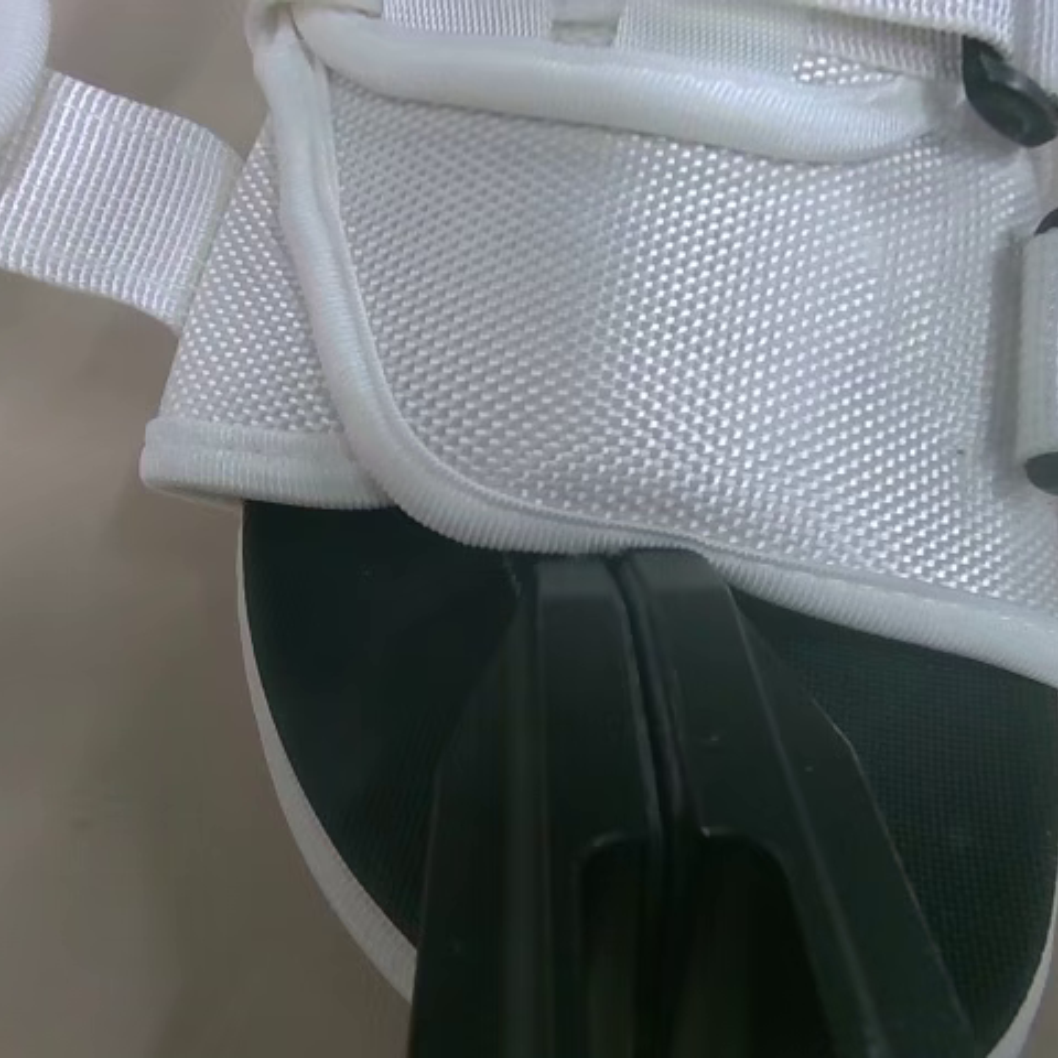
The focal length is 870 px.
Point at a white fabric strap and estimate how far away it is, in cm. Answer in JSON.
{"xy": [104, 199], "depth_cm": 10.7}
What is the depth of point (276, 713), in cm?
9.6
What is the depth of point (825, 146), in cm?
10.5
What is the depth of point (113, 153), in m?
0.11
